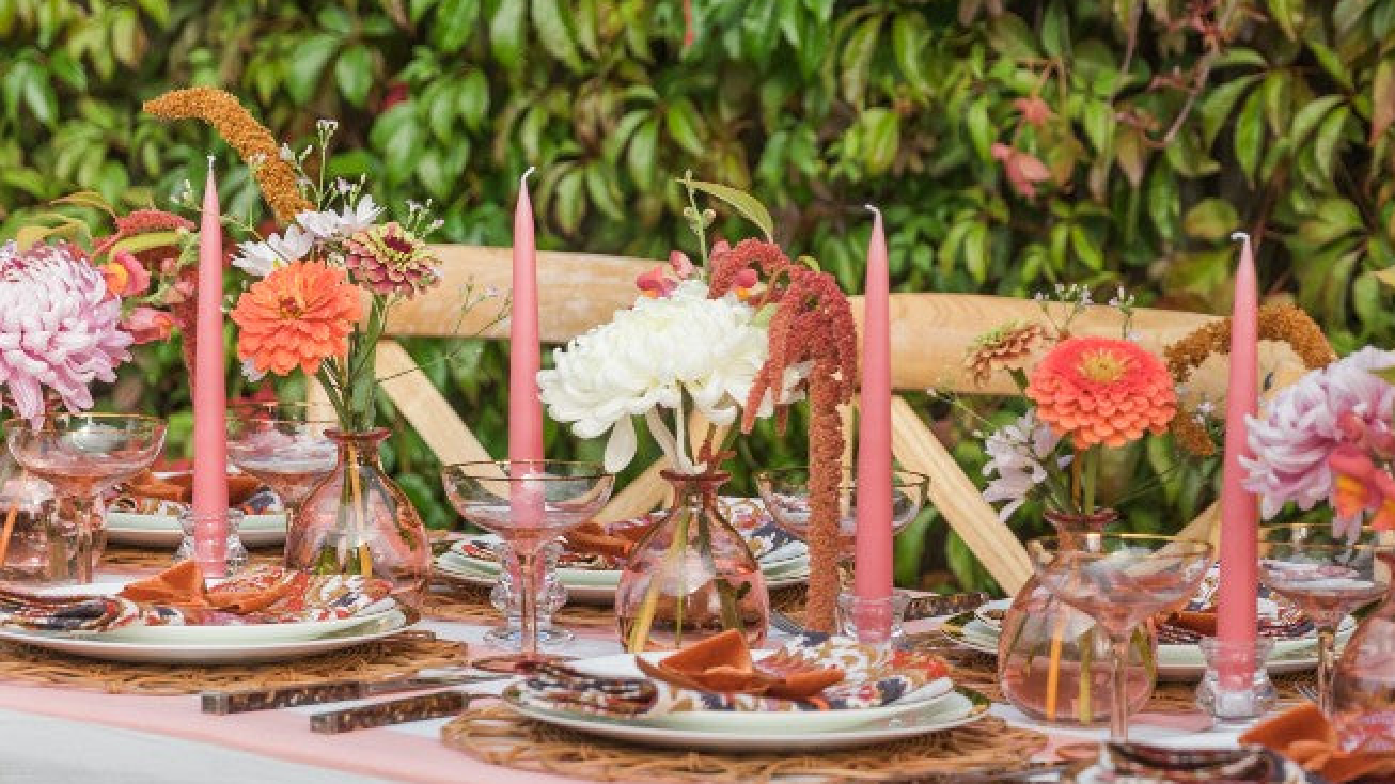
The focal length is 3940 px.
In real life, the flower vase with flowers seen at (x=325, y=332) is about 0.36 m long.
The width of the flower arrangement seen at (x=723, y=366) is 0.18 m.
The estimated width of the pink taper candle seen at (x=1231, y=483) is 0.02 m.
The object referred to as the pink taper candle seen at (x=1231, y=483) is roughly 0.26 m long.
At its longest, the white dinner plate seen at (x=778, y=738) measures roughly 0.27 m.
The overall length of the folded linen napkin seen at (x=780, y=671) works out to 0.25 m.
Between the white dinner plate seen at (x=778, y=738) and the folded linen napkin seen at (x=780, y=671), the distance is 0.11 m.
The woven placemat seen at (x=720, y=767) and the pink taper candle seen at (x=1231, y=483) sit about 0.35 m from each other.
